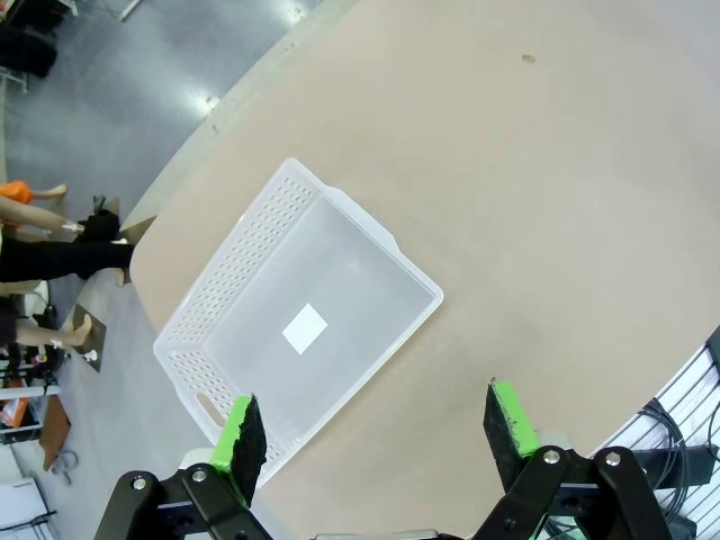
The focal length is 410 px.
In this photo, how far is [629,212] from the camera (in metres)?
0.345

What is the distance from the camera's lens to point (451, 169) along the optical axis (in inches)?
16.26

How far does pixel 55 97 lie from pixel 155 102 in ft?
4.733

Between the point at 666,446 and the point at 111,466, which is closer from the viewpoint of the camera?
the point at 666,446

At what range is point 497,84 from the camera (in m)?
0.400

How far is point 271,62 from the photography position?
153.4 centimetres

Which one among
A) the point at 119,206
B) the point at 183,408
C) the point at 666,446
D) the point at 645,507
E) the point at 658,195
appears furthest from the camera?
the point at 119,206

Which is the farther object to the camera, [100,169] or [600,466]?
[100,169]

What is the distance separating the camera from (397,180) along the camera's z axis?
433 millimetres

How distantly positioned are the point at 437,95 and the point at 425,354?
0.286 metres

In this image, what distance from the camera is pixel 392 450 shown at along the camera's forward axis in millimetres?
413

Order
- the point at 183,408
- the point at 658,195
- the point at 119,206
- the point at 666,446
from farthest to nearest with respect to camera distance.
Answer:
the point at 119,206
the point at 183,408
the point at 666,446
the point at 658,195

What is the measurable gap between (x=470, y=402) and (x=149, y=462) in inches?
72.20

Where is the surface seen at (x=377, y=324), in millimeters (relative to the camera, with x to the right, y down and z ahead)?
(19, 52, 432)

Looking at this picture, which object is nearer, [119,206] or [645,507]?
[645,507]

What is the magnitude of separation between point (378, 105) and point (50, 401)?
256.4 centimetres

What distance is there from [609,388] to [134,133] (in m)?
2.213

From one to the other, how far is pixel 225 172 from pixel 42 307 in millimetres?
2159

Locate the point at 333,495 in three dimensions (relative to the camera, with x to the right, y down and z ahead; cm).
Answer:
(-3.1, 25.9, 43.3)

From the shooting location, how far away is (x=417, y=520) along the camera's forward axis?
0.396 m

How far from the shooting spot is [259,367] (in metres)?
0.477

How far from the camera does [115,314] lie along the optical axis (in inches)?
68.33

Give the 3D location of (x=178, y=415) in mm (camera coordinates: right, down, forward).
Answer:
(-778, 600, 1564)
